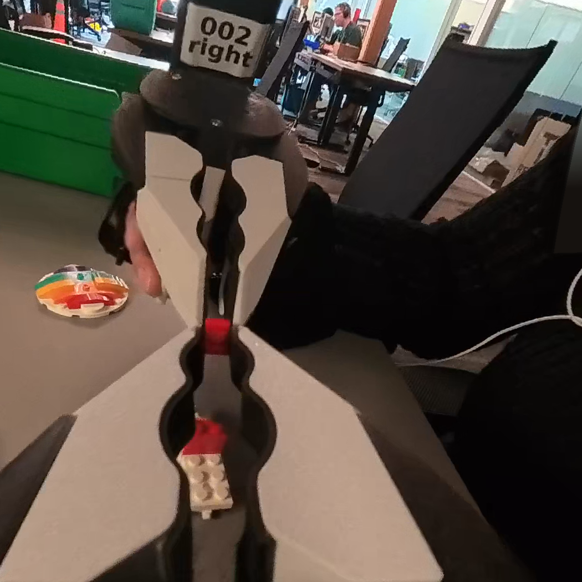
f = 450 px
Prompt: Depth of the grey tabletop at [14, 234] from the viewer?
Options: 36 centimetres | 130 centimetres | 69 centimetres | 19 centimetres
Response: 36 centimetres

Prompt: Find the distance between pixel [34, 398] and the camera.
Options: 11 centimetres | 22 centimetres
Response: 22 centimetres

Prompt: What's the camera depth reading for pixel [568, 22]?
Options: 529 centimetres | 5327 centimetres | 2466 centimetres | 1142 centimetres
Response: 529 centimetres

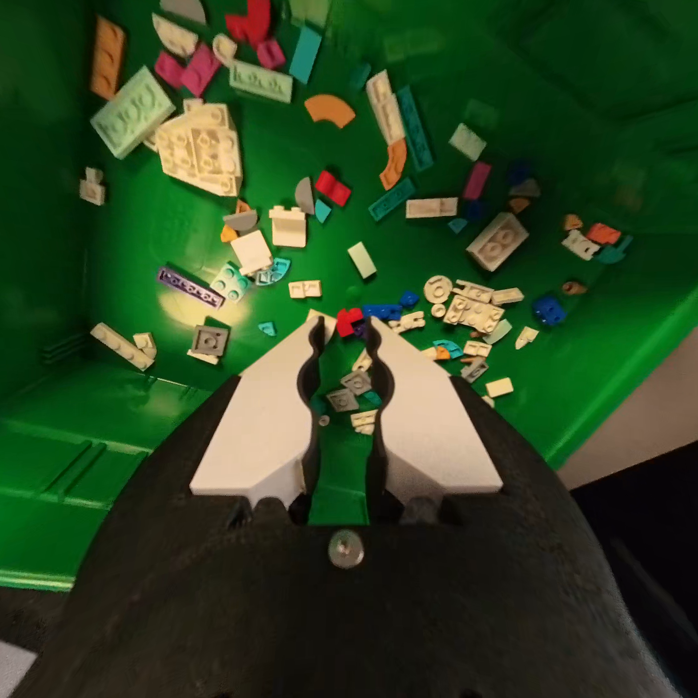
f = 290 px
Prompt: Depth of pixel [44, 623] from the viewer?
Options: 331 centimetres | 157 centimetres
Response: 157 centimetres

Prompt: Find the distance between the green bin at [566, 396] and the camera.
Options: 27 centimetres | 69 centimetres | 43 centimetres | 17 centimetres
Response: 17 centimetres

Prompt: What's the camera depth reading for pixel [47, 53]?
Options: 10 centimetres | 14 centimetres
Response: 10 centimetres

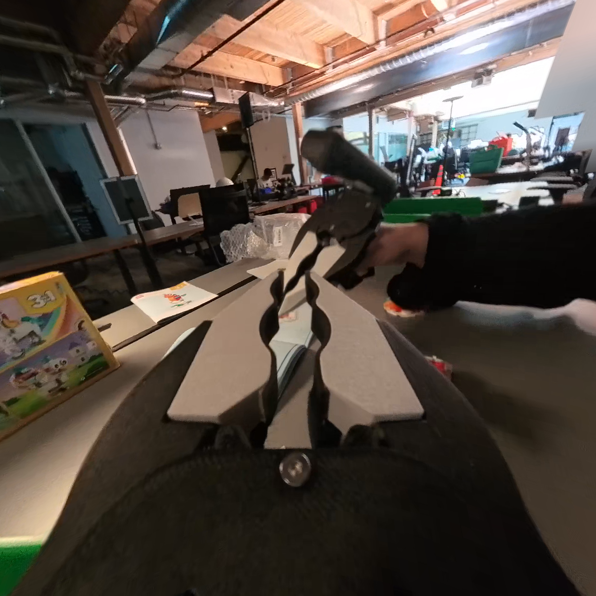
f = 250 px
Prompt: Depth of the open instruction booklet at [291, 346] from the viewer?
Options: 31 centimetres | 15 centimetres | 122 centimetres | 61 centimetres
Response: 31 centimetres

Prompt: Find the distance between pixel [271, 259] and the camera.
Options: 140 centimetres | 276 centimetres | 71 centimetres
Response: 71 centimetres

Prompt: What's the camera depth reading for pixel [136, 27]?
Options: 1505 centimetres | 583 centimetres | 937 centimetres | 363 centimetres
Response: 363 centimetres

